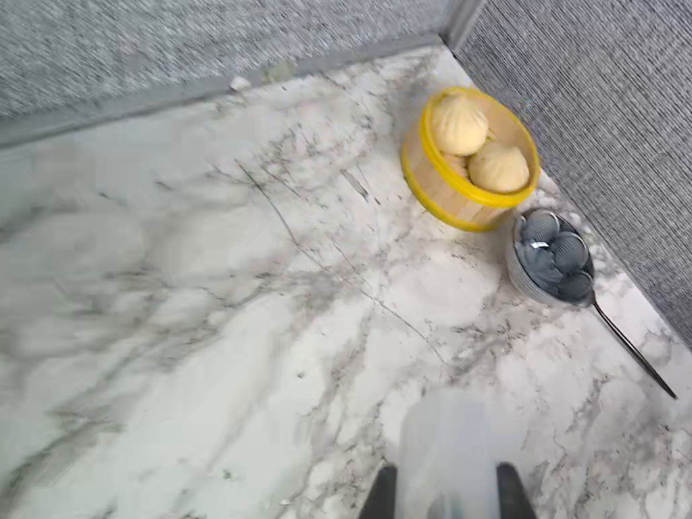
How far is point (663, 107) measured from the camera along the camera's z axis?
0.520 metres

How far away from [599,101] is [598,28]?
0.093 meters

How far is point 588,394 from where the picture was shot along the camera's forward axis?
0.480 meters

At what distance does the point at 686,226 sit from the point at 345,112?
1.598 ft

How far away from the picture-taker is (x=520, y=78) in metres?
0.670

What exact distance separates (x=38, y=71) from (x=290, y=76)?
22.6 cm

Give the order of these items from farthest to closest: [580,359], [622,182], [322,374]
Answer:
[622,182] > [580,359] > [322,374]

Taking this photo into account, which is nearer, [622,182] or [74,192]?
[74,192]

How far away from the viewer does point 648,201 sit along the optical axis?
58.3 cm

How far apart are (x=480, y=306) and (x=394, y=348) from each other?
0.379 feet

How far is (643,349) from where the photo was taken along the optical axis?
532mm

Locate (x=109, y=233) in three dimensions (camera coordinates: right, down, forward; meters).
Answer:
(-0.181, -0.021, 0.403)

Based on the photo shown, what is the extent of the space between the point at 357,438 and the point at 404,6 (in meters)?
0.551

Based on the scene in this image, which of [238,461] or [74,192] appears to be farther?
[74,192]

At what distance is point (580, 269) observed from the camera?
1.626 ft

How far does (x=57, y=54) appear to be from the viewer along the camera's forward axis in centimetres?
43.8

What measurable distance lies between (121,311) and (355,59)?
0.389m

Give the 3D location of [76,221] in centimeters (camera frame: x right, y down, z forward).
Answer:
(-20.3, -3.0, 40.0)

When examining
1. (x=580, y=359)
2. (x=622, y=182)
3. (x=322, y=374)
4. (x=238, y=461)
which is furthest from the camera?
(x=622, y=182)

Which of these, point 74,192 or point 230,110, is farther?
point 230,110

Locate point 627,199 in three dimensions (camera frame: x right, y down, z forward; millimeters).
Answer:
(422, -83, 608)

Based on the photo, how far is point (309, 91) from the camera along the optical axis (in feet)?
1.757

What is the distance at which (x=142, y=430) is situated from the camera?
355 mm
